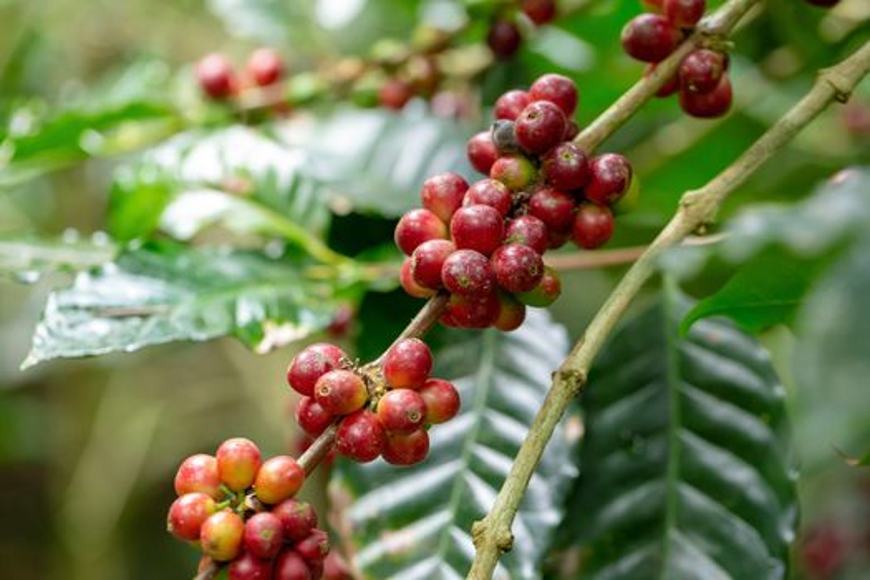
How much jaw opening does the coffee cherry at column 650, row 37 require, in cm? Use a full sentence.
Measured across, the coffee cherry at column 650, row 37 comes to 1.3 cm.

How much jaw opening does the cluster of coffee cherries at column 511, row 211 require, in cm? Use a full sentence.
Measured across, the cluster of coffee cherries at column 511, row 211 comes to 4.5 cm.

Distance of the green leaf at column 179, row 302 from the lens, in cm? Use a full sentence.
The distance from the camera to the green leaf at column 179, row 302 is 46.1 cm.

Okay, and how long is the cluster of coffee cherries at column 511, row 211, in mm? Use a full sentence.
Lengthwise, the cluster of coffee cherries at column 511, row 211 comes in at around 68 mm.

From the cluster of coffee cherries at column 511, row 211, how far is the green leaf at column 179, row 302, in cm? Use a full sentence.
A straight line from the cluster of coffee cherries at column 511, row 211 to the green leaf at column 179, row 302 would be 12.8 cm long.

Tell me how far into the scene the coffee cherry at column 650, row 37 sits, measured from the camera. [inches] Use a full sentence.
The coffee cherry at column 650, row 37 has a depth from the camera of 15.8 in.

